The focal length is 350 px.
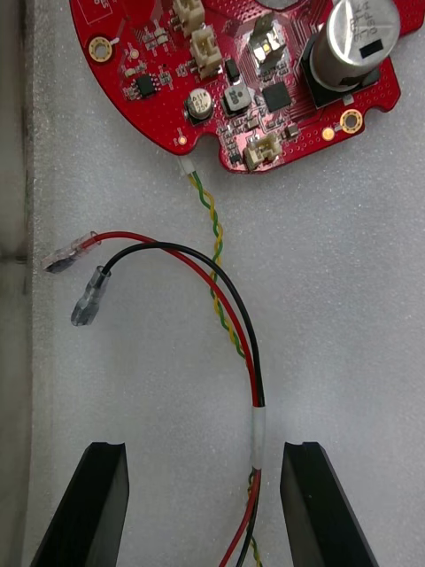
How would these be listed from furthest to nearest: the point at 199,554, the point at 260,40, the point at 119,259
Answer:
the point at 199,554
the point at 119,259
the point at 260,40

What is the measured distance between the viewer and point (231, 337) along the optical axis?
116 mm

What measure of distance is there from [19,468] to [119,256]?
3.77 inches

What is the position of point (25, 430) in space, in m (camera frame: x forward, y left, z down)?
(0.133, 0.069, 0.056)

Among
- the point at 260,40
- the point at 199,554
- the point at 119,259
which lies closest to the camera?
the point at 260,40

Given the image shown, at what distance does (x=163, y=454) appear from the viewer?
13.0 centimetres

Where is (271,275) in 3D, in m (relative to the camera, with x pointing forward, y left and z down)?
(0.111, -0.021, -0.002)

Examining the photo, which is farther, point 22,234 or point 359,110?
point 22,234

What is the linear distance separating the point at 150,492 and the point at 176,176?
0.117 meters

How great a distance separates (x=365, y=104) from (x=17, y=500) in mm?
183

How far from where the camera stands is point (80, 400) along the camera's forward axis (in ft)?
0.428

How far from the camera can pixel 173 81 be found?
9.0 cm

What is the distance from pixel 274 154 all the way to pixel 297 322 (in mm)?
53

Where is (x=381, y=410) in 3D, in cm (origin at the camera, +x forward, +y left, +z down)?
(11.5, -5.9, 4.2)

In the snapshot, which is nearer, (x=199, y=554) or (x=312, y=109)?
(x=312, y=109)

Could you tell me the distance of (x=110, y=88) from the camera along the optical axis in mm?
91

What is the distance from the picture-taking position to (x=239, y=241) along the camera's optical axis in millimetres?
110

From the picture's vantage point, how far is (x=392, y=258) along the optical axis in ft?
0.345

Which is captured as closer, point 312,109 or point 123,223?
point 312,109

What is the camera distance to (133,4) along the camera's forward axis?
87 millimetres

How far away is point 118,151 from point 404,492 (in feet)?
0.492

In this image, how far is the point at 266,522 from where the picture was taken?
5.08 inches
